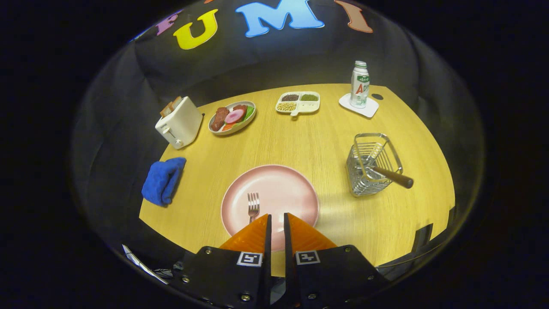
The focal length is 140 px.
Measured in 3D, the distance from point <381, 219> to point <209, 108> is ninety centimetres.
Point <267, 149> lies at roughly thirty-seven centimetres from the camera.
Between point <291, 116> and point <381, 219>, the one more in the foreground is point <381, 219>.
Of point <355, 131> and point <194, 228>, the one farther from the camera is point <355, 131>.
Looking through the camera, point <209, 108> is about sixty-nine centimetres away.
The camera sees point <346, 123> at a depth of thirty-seven centimetres.
From point <291, 116> to point <267, 149> it is seventeen centimetres.
